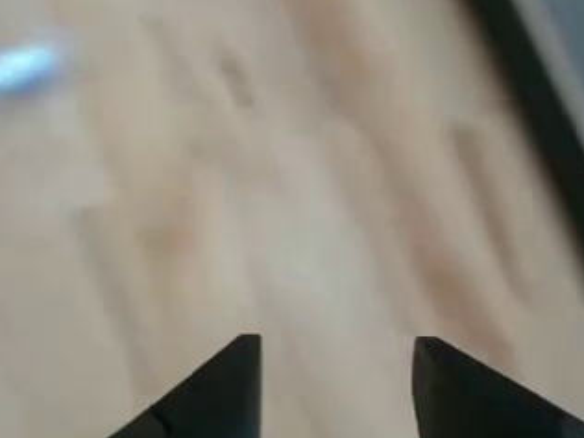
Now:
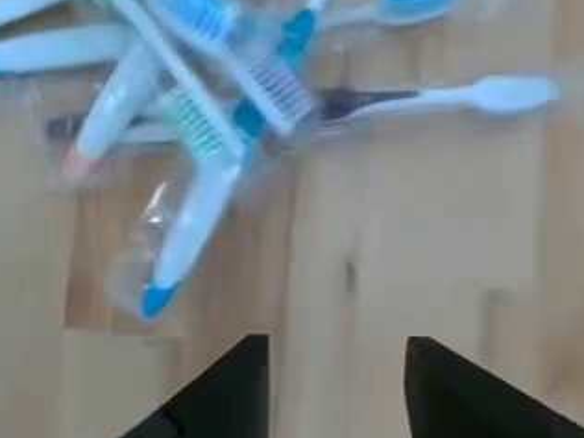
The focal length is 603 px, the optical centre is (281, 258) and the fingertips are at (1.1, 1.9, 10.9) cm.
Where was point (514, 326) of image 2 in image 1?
[109, 227]
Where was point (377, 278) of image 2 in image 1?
out of view
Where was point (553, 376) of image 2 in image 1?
[157, 250]
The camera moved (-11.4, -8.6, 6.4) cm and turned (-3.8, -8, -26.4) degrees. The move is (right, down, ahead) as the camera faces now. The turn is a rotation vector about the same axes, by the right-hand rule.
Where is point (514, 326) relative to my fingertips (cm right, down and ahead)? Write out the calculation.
In image 1: (109, 227)
Lens distortion: small
Without the rotation = (109, 227) rotated by (3.8, 8, 26.4) degrees = (233, 136)
Shift in x = 233 - 514 = -281 px
Pixels from centre = 233 - 281 = -48 px
Depth = (focal length * move right - pixels from centre * move ahead) / shift = (603 * (-11.4) - (-48) * 6.4) / (-281) = (-6874.2 - (-307.2)) / (-281) = -6567 / (-281) = 23.4 cm
Right of the camera = (x - centre x) * depth / focal length = (514 - 281) * 23.4 / 603 = 9.0 cm
Down from the camera = (y - centre y) * depth / focal length = (326 - 258) * 23.4 / 603 = 2.6 cm
From the fingertips = (right, down, depth) - fingertips = (9.0, 2.6, 23.4) - (1.1, 1.9, 10.9) = (7.9, 0.7, 12.5) cm
Between the fingers? no
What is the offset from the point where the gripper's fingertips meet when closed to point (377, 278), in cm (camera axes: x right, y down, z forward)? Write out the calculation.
In image 1: out of view, so can't triangulate
Estimated depth: about 22.7 cm
Right of the camera = (x - centre x) * depth / focal length = (377 - 281) * 22.7 / 603 = 3.6 cm
Down from the camera = (y - centre y) * depth / focal length = (278 - 258) * 22.7 / 603 = 0.8 cm
From the fingertips = (right, down, depth) - fingertips = (3.6, 0.8, 22.7) - (1.1, 1.9, 10.9) = (2.5, -1.1, 11.8) cm
Between the fingers? no
